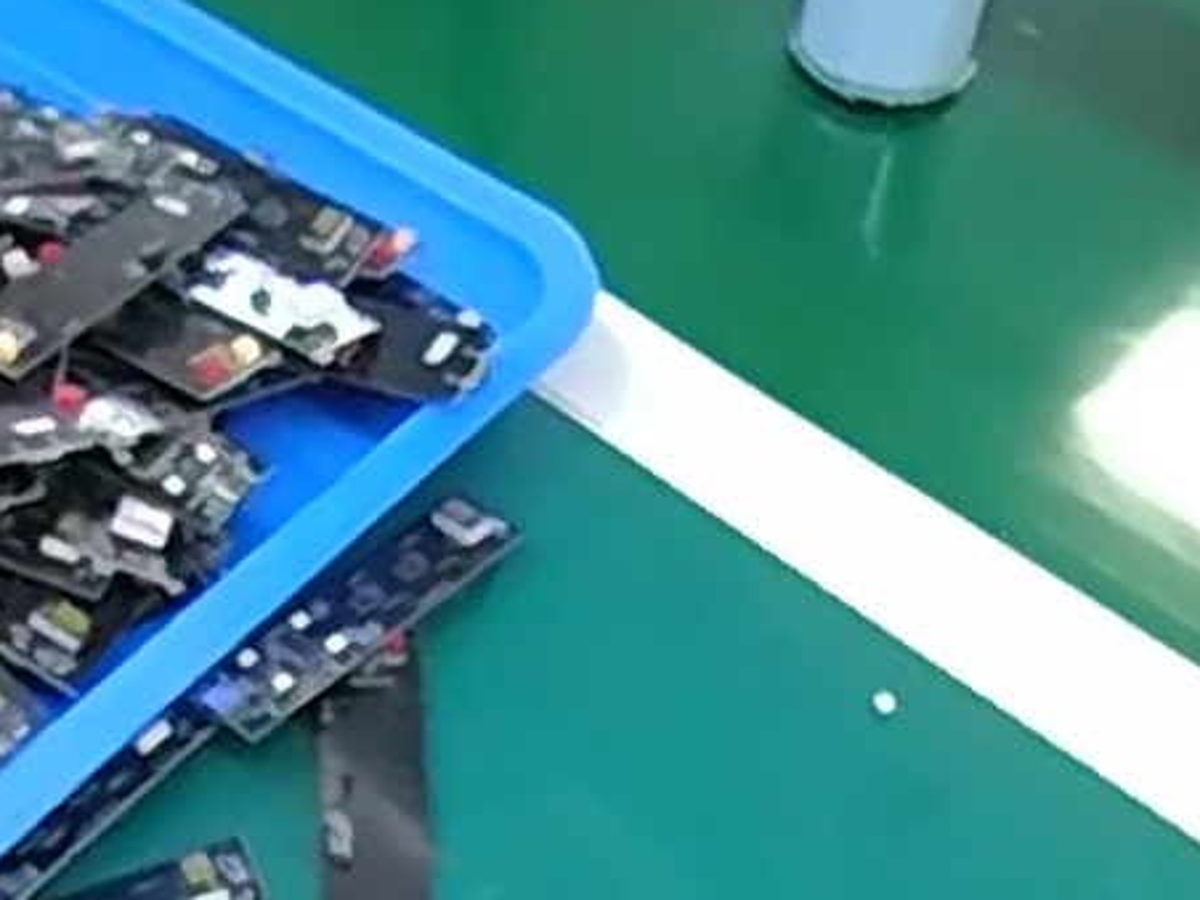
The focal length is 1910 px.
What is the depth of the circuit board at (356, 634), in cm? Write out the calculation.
Edge pixels: (217, 721), (490, 510)
Actual size ≈ 7.8 cm
Size in the image = √((490 - 217)² + (721 - 510)²) = 345 px
Distance from the camera = focal length × actual size / size in the image = 1910 × 7.8 / 345 = 43.2 cm
